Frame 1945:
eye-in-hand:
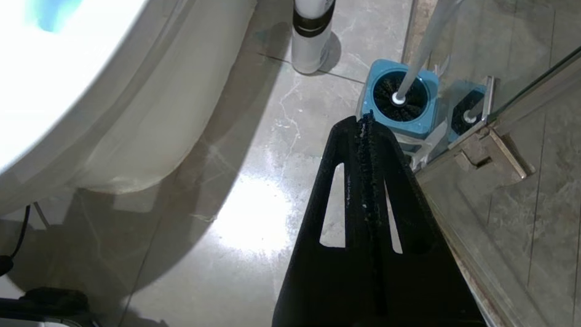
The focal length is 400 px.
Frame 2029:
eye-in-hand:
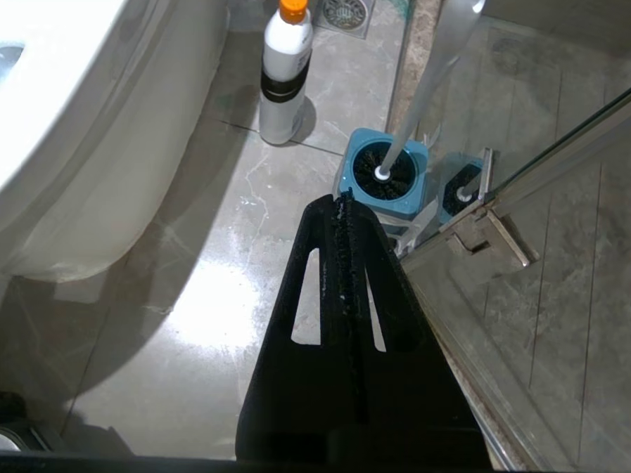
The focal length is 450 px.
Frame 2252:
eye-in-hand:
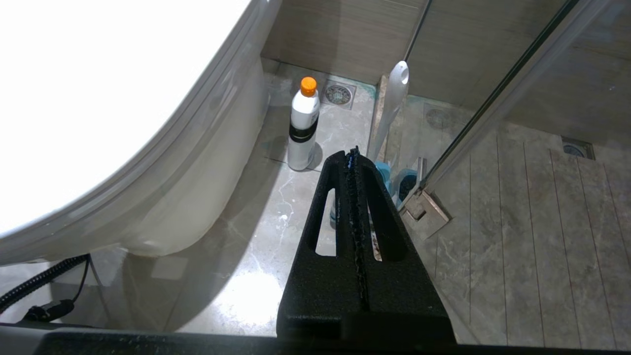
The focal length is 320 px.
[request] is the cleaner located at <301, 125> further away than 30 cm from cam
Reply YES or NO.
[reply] YES
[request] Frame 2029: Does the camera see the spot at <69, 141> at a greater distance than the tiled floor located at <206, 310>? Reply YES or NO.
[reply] NO
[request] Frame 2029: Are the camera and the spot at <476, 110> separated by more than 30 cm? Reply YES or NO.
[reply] YES
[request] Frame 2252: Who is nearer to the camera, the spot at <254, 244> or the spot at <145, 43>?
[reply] the spot at <145, 43>
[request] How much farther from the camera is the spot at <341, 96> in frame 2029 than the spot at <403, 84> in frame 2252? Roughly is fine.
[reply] 34 cm
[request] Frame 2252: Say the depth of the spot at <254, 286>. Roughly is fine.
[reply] 67 cm
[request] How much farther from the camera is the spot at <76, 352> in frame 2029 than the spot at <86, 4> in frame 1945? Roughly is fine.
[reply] 30 cm
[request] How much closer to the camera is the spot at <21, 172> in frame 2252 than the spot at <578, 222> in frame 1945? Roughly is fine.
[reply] 33 cm
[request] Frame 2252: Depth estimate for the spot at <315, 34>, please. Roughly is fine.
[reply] 87 cm
